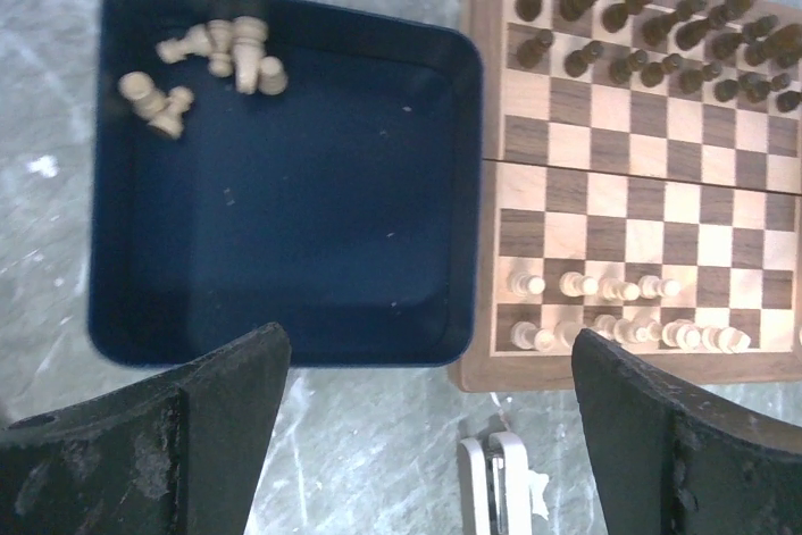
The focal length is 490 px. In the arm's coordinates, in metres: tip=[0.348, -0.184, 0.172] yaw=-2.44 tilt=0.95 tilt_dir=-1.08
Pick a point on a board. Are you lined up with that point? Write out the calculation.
Board: pixel (592, 215)
Spot straight below the gripper: (364, 310)
Offset right in the image ~ 0.146 m
Offset up in the image ~ 0.064 m
Image right, in the arm's axes = (cos(yaw), sin(yaw)) = (cos(-2.44), sin(-2.44)) = (-0.764, -0.645)
Image up, in the arm's axes = (-sin(yaw), cos(yaw)) = (0.645, -0.764)
Move = offset right * image right + offset up * image up = 0.146 * (-0.764, -0.645) + 0.064 * (0.645, -0.764) = (-0.070, -0.143) m
Goal = tip + move = (0.348, -0.184) + (-0.070, -0.143) = (0.278, -0.327) m
Distance to move = sqrt((-0.070)**2 + (-0.143)**2) = 0.159 m
Lined up (within 0.02 m)? 0.159 >= 0.02, so no
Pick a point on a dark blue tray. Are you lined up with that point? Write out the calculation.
Dark blue tray: pixel (291, 218)
Spot straight below the gripper: (364, 310)
Offset right in the image ~ -0.045 m
Offset up in the image ~ 0.054 m
Image right, in the arm's axes = (cos(yaw), sin(yaw)) = (cos(-2.44), sin(-2.44)) = (-0.764, -0.645)
Image up, in the arm's axes = (-sin(yaw), cos(yaw)) = (0.645, -0.764)
Move = offset right * image right + offset up * image up = -0.045 * (-0.764, -0.645) + 0.054 * (0.645, -0.764) = (0.069, -0.012) m
Goal = tip + move = (0.348, -0.184) + (0.069, -0.012) = (0.417, -0.196) m
Distance to move = sqrt(0.069**2 + (-0.012)**2) = 0.070 m
Lined up (within 0.02 m)? 0.070 >= 0.02, so no
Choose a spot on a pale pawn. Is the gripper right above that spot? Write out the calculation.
Pale pawn: pixel (532, 337)
Spot straight below the gripper: (364, 310)
Offset right in the image ~ 0.091 m
Offset up in the image ~ -0.014 m
Image right, in the arm's axes = (cos(yaw), sin(yaw)) = (cos(-2.44), sin(-2.44)) = (-0.764, -0.645)
Image up, in the arm's axes = (-sin(yaw), cos(yaw)) = (0.645, -0.764)
Move = offset right * image right + offset up * image up = 0.091 * (-0.764, -0.645) + (-0.014) * (0.645, -0.764) = (-0.079, -0.048) m
Goal = tip + move = (0.348, -0.184) + (-0.079, -0.048) = (0.269, -0.232) m
Distance to move = sqrt((-0.079)**2 + (-0.048)**2) = 0.092 m
Lined up (within 0.02 m)? 0.092 >= 0.02, so no
